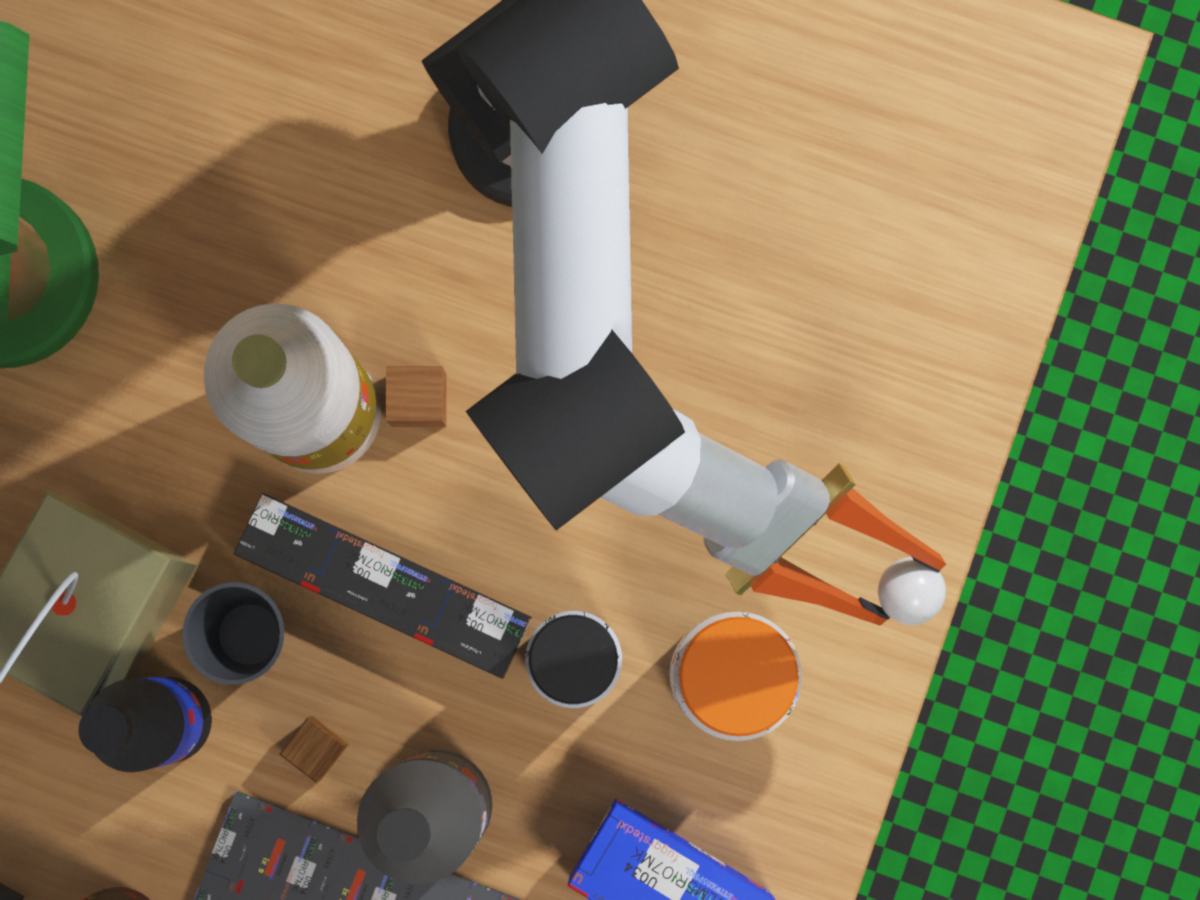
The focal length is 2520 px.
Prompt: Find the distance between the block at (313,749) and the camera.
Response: 1.73 m.

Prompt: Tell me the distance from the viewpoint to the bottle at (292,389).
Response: 1.50 m.

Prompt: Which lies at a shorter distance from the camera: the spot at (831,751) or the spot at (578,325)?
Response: The spot at (578,325).

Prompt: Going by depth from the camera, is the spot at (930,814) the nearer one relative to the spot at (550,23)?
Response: Nope.

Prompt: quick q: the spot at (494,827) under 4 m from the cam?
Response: Yep.

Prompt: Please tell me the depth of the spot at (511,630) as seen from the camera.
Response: 1.73 m.

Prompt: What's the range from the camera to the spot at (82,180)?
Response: 1.79 m.

